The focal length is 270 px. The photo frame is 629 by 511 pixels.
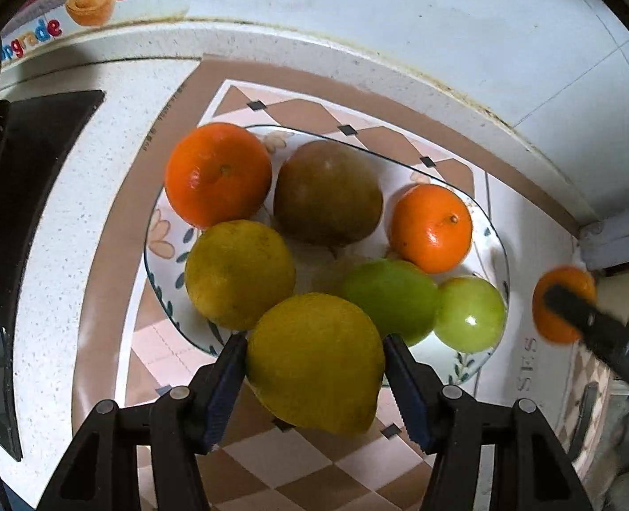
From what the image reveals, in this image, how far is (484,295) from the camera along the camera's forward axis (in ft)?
0.499

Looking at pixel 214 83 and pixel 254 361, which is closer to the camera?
pixel 254 361

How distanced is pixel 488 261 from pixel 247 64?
0.970 ft

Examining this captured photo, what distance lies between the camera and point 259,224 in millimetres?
135

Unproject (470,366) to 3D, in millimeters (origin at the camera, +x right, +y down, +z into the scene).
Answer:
(120, 83, 171)

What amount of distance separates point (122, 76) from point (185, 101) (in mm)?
110

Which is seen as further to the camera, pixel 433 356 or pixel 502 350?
pixel 502 350

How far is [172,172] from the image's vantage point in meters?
0.128

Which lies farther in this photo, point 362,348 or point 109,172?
point 109,172

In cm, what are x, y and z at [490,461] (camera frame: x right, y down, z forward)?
(19.1, 21.9, 18.3)

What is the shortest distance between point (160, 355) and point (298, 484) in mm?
139

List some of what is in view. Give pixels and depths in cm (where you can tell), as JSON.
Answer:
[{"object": "yellow lemon", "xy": [314, 361], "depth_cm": 9.2}, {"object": "black stove", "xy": [18, 187]}, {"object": "yellow fruit", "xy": [238, 267], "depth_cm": 12.0}, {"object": "brown-green fruit", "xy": [327, 192], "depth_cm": 13.2}, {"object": "floral plate", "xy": [487, 232], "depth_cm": 20.3}, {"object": "checkered mat", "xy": [356, 476], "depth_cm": 15.9}]

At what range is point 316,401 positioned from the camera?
0.090 metres

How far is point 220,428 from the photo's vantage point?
0.235 ft

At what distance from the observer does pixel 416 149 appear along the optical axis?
9.35 inches

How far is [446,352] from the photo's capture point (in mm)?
182

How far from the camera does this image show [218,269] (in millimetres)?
118

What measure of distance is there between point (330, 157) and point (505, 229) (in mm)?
230
